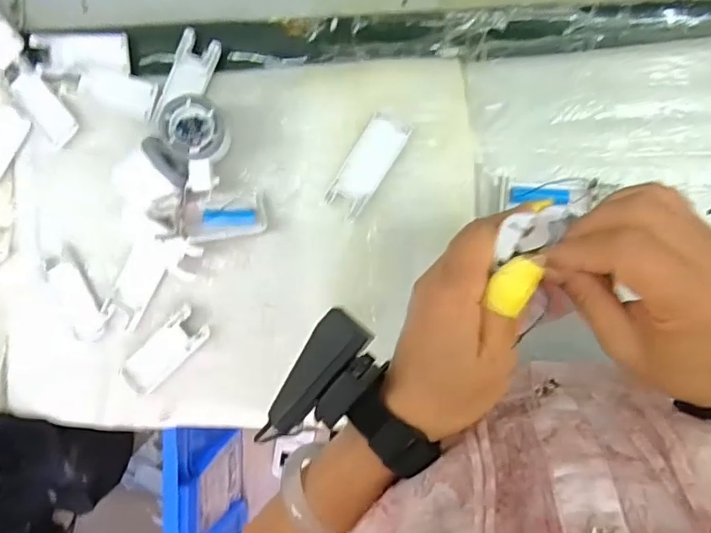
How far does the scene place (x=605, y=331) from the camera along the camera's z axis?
27.0 centimetres

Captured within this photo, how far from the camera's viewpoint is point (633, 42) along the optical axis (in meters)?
0.476

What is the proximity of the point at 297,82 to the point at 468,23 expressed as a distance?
17.1 cm

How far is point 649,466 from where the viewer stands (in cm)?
24.2

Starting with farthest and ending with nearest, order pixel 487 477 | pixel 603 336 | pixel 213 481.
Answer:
1. pixel 213 481
2. pixel 603 336
3. pixel 487 477

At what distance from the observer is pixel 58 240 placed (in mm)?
567

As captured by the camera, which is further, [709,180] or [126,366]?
[126,366]

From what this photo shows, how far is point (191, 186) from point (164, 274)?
101 mm

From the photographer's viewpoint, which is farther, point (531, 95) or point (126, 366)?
point (126, 366)

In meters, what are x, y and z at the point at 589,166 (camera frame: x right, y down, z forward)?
(0.212, -0.091, 0.484)

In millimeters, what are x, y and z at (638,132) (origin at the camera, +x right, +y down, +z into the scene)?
(253, -120, 477)

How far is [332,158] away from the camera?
0.513 m

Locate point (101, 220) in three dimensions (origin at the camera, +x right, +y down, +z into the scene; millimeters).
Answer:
(-264, -48, 553)

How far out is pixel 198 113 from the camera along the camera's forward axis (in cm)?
48.8

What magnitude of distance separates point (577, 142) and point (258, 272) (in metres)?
0.326

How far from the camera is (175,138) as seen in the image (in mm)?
490

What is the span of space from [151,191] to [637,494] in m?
0.484

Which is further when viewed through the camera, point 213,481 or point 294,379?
point 213,481

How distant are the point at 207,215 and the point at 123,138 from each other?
13.0cm

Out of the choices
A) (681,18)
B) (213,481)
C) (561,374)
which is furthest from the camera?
(213,481)

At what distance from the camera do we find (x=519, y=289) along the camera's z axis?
0.835 ft

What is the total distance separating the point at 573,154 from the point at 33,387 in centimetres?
60.6

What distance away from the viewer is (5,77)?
0.568 meters
